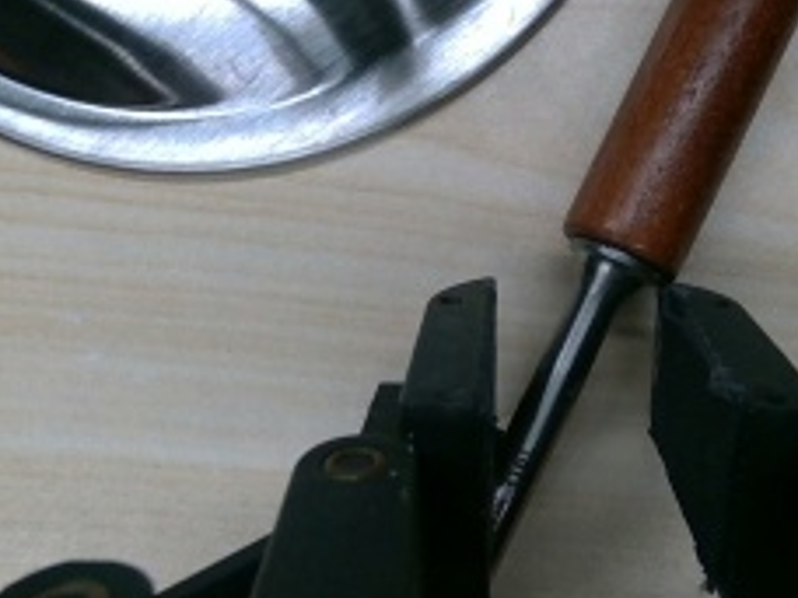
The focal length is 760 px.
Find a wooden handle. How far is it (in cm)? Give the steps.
Position in the image: (677, 127)
Edge pixels: (660, 30), (767, 82)
Apparent span = sqrt((767 - 660)**2 + (82 - 30)**2) = 119 px
Real span ~ 1.6 cm
Distance from the camera = focal length * real span / apparent span = 760 * 1.6 / 119 = 10.2 cm
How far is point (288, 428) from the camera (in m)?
0.12
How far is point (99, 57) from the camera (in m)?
0.12
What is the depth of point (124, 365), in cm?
12.2
